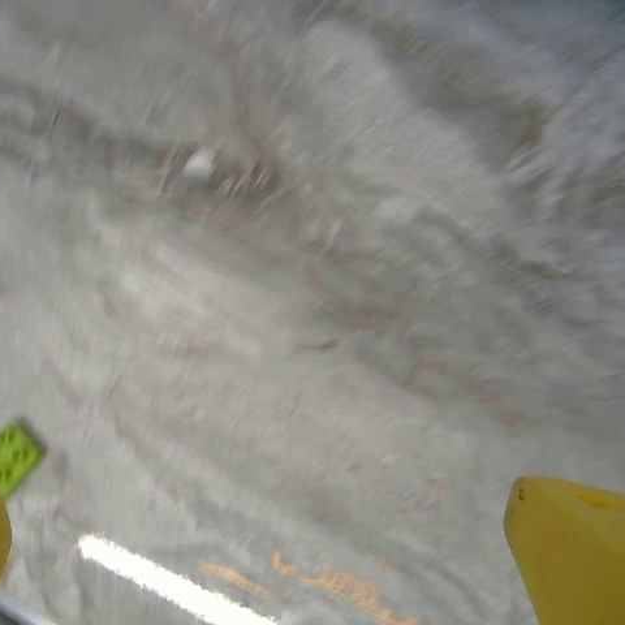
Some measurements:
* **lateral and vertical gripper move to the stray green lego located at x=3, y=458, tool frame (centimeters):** left 16, down 14
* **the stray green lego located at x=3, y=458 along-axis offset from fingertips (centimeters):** 18
